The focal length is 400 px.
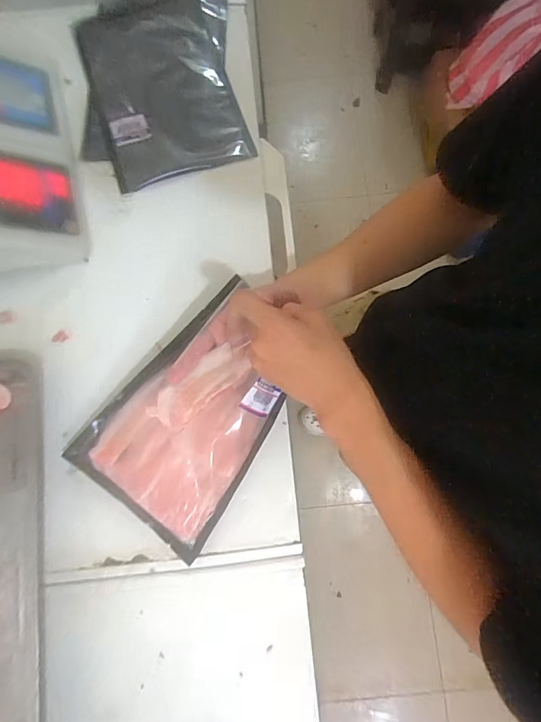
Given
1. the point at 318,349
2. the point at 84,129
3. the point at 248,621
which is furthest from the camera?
the point at 84,129

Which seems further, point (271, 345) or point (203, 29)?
point (203, 29)

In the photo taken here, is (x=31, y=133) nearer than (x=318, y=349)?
No

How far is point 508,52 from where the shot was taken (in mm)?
1089

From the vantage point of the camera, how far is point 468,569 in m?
0.350

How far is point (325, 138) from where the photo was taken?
1.659m

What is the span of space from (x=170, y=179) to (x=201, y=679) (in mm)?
623

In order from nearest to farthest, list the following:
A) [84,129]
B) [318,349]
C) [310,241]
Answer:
[318,349], [84,129], [310,241]

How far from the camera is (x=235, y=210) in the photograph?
56.4cm

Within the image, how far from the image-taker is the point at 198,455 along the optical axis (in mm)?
475

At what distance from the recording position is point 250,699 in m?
0.480

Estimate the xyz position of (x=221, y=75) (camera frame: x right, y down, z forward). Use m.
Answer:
(-0.075, -0.439, 0.582)

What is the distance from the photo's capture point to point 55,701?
480mm

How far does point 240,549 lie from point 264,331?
0.935 ft

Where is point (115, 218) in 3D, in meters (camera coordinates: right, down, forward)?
(-0.215, -0.200, 0.549)

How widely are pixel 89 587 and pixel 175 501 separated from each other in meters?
0.141

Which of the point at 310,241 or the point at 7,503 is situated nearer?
the point at 7,503

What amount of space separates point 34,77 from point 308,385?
0.608 meters

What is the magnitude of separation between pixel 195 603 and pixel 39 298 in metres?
0.425

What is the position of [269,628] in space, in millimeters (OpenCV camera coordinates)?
(0, 306, 493)

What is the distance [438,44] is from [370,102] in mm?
432

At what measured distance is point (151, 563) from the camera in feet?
1.620

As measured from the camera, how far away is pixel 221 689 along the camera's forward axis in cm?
48.3
